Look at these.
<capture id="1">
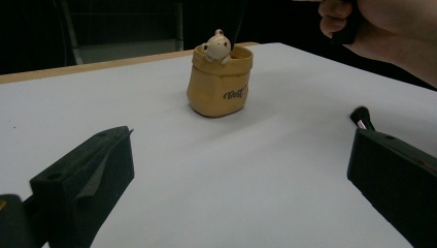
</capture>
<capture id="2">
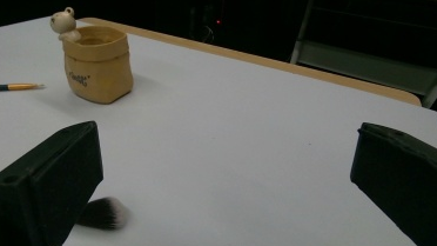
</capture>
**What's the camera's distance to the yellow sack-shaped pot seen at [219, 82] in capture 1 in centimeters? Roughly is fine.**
27 centimeters.

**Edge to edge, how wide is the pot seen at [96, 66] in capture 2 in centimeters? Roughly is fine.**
8 centimeters.

